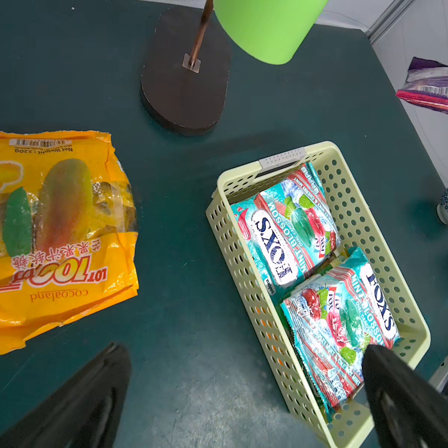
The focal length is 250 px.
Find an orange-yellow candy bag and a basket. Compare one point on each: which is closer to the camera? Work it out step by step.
Orange-yellow candy bag: at (32, 227), depth ~ 21.4 cm
Basket: at (251, 178), depth ~ 31.1 cm
Depths: 21.4 < 31.1
Answer: orange-yellow candy bag
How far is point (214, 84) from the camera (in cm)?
38.1
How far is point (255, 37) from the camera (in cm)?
19.2
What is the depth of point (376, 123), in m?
0.582
